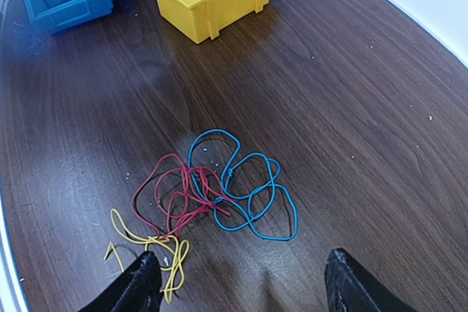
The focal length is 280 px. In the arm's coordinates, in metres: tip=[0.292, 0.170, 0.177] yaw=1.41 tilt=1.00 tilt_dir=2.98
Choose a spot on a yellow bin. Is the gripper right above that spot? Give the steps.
Yellow bin: at (200, 1)
Spot straight below the gripper: (244, 277)
Gap right in the image ~ -0.048 m
Gap up in the image ~ 0.289 m
Image right, in the arm's axes = (cos(yaw), sin(yaw)) = (cos(1.41), sin(1.41)) = (0.160, 0.987)
Image up, in the arm's axes = (-sin(yaw), cos(yaw)) = (-0.987, 0.160)
Move = gap right * image right + gap up * image up = -0.048 * (0.160, 0.987) + 0.289 * (-0.987, 0.160) = (-0.293, -0.001) m
New position = tip + move = (0.292, 0.170) + (-0.293, -0.001) = (-0.001, 0.169) m
Distance to move = sqrt((-0.293)**2 + (-0.001)**2) = 0.293 m
Lined up (within 0.02 m)? 0.293 >= 0.02, so no
